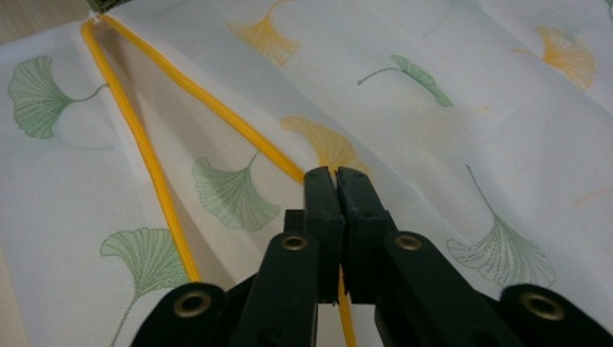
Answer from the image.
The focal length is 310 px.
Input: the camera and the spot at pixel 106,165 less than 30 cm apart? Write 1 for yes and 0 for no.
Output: 1
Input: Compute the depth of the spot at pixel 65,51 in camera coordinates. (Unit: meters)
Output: Maybe 0.206 m.
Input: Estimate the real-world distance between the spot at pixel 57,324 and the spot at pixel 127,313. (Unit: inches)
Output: I'd say 1.3 in.
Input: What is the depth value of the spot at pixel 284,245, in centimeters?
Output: About 7.0 cm from the camera.
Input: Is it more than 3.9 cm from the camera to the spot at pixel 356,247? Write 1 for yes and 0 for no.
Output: 1
